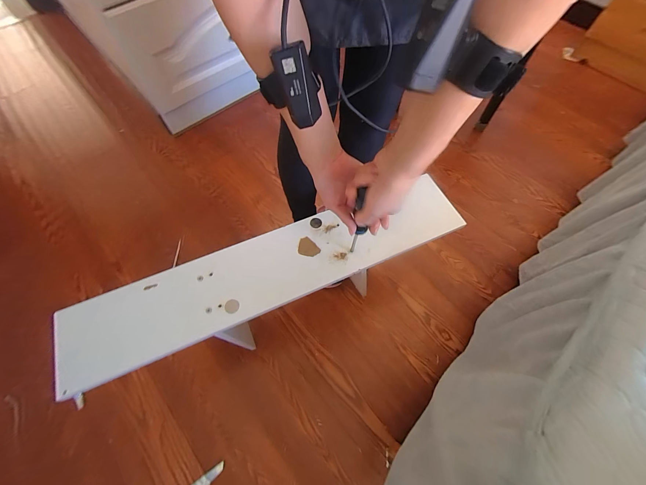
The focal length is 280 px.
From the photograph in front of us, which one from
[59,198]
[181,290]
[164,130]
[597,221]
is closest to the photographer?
[181,290]

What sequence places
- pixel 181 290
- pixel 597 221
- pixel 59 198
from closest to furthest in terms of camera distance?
pixel 181 290 < pixel 597 221 < pixel 59 198

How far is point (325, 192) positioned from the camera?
0.386 meters

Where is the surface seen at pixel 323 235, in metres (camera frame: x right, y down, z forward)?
(0.000, -0.014, 0.547)

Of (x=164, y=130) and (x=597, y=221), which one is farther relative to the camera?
(x=164, y=130)

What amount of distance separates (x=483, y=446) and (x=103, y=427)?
2.635 feet

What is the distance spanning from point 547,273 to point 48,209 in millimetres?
1385

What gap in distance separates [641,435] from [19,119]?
1826mm

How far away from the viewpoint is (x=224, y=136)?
1043 millimetres

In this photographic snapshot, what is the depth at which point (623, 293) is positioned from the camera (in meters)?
0.371

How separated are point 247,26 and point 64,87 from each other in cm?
148.4

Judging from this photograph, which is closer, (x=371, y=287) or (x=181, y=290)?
(x=181, y=290)

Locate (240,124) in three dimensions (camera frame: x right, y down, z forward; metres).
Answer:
(-0.314, -0.448, 1.048)

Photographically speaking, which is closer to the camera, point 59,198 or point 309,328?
point 309,328

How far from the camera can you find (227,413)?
2.211 feet

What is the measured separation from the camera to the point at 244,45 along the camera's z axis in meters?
0.266

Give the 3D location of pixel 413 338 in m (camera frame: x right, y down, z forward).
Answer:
(0.244, 0.261, 0.748)

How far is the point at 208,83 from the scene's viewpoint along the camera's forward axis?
3.223 ft

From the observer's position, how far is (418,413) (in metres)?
0.674

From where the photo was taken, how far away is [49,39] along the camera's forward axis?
1332 mm

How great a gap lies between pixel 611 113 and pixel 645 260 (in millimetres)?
1075

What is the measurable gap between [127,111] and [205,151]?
1.474 feet

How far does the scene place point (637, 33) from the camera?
101.6 cm
